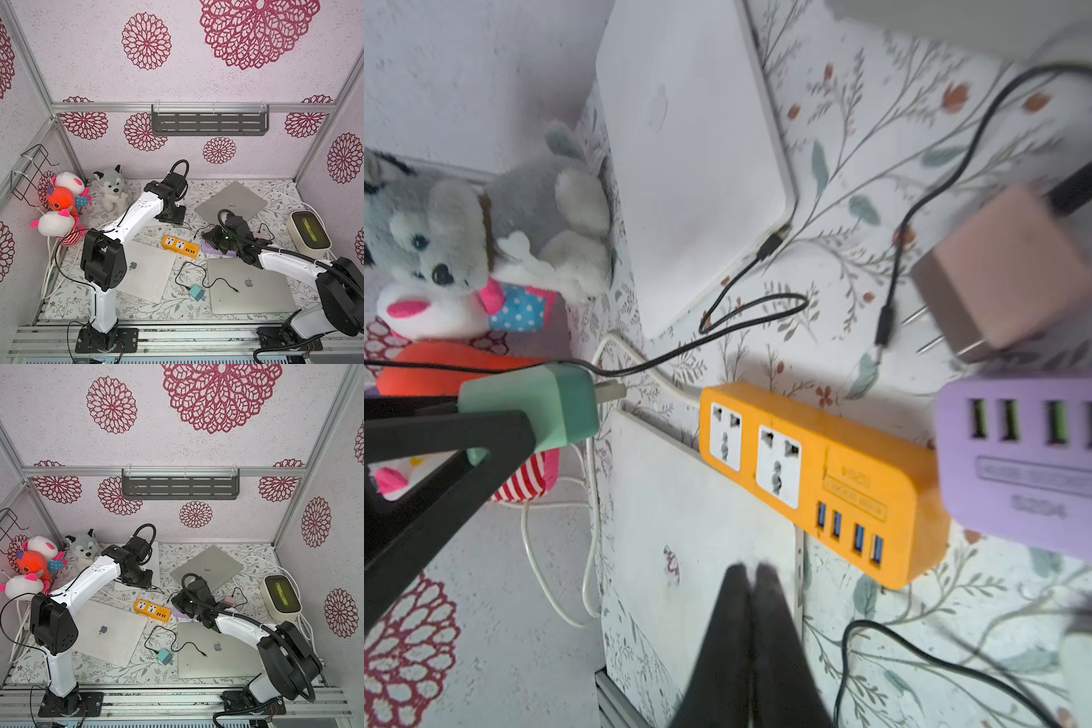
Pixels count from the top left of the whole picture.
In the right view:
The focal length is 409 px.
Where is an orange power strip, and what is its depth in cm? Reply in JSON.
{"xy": [821, 468], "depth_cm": 19.5}
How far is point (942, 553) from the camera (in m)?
0.178
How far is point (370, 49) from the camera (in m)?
0.442
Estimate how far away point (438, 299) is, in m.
0.504
